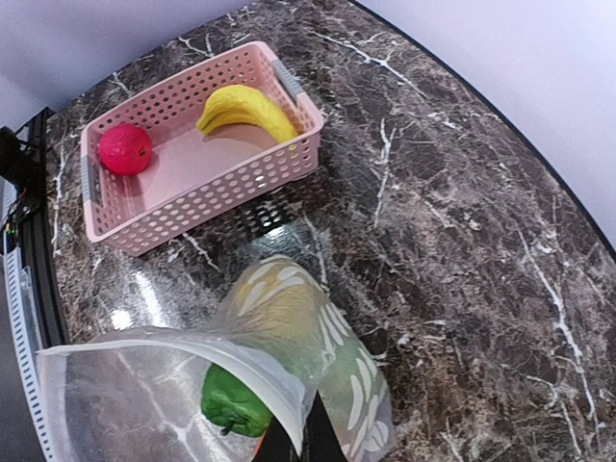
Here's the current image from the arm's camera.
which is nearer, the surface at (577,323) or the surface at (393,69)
the surface at (577,323)

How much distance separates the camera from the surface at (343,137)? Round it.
0.43 m

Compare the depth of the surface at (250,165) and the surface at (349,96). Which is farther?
the surface at (349,96)

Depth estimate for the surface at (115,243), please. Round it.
0.34 m

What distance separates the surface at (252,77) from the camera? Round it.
0.47 m

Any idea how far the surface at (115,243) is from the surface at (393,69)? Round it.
0.48 m

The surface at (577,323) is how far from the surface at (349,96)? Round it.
0.45 m

